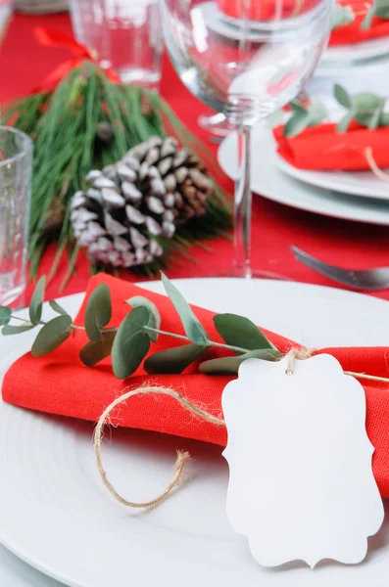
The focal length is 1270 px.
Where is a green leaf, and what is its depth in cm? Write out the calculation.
Location: (237, 361)
Edges: (200, 370), (281, 353)
Span in the image = sqrt((281 - 200)^2 + (370 - 353)^2) = 83 px
Physical span: about 3.9 cm
Distance = focal length * physical span / span in the image = 1270 * 3.9 / 83 = 59.7 cm
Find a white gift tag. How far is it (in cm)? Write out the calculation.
Location: (301, 462)
Edges: (281, 360), (316, 562)
Span in the image = sqrt((316 - 281)^2 + (562 - 360)^2) = 205 px
Physical span: about 8.8 cm
Distance = focal length * physical span / span in the image = 1270 * 8.8 / 205 = 54.5 cm
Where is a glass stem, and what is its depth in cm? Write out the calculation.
Location: (243, 205)
Edges: (241, 276), (245, 125)
Span in the image = sqrt((245 - 241)^2 + (276 - 125)^2) = 151 px
Physical span: about 9.6 cm
Distance = focal length * physical span / span in the image = 1270 * 9.6 / 151 = 80.7 cm
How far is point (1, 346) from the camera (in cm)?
66.6
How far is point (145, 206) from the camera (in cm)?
83.3
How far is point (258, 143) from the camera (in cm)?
98.9
